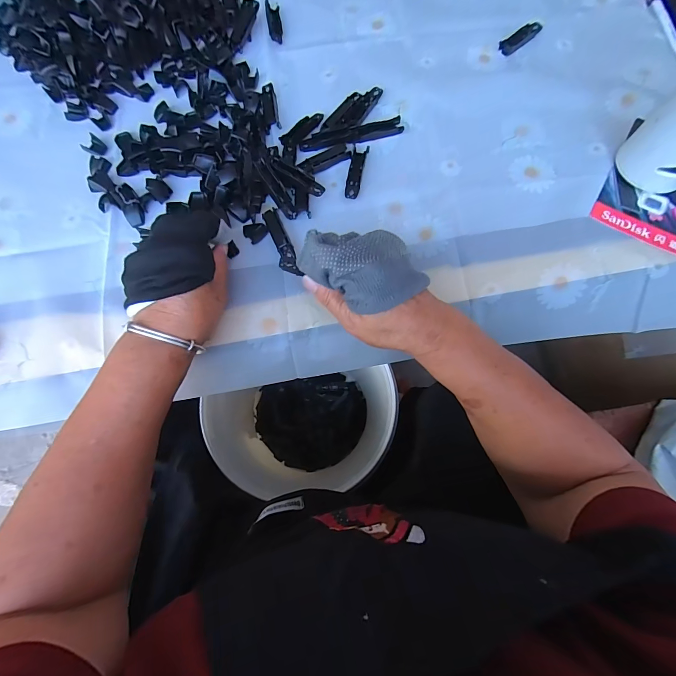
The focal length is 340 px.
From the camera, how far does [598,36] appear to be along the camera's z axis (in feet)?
1.356

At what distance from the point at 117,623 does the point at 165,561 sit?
0.116 meters

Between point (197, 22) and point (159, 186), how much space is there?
0.220 metres

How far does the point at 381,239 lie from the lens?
0.283 m

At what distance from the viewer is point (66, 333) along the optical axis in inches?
13.03

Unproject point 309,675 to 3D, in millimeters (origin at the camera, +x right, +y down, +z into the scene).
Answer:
(-13, 150, 151)

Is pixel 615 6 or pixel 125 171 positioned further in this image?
pixel 615 6

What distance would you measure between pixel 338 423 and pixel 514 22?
0.706m

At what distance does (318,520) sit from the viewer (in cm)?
28.3

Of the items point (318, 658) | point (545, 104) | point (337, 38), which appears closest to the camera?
point (318, 658)

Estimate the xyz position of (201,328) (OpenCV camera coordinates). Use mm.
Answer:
(-115, -8, 286)

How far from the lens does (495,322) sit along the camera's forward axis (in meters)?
0.344

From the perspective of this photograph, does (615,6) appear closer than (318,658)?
No

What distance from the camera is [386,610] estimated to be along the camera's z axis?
0.177 metres

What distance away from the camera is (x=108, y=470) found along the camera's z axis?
0.237 meters

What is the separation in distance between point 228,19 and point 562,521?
63.9cm

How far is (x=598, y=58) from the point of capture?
404 millimetres

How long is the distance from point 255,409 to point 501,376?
600 mm

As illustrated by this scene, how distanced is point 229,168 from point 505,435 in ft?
1.249

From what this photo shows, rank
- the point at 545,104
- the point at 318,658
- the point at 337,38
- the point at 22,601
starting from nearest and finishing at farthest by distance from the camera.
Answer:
the point at 318,658
the point at 22,601
the point at 545,104
the point at 337,38

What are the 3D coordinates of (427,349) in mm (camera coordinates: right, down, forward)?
(73, 9, 277)

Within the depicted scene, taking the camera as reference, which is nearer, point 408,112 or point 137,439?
point 137,439

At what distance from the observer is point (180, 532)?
364 mm
